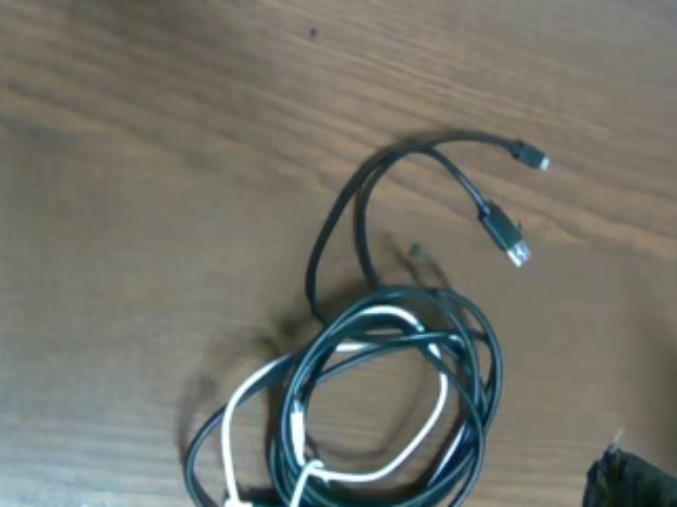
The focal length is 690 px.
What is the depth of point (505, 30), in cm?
46.2
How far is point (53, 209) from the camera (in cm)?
33.5
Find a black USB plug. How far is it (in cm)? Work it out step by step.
Pixel: (499, 228)
Opposite edges: (480, 208), (528, 256)
Size in pixels = √((528 − 480)² + (256 − 208)²) = 68 px
Real size ≈ 4.4 cm
Depth = focal length × real size / size in pixels = 690 × 4.4 / 68 = 44.6 cm
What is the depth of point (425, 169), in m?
0.42
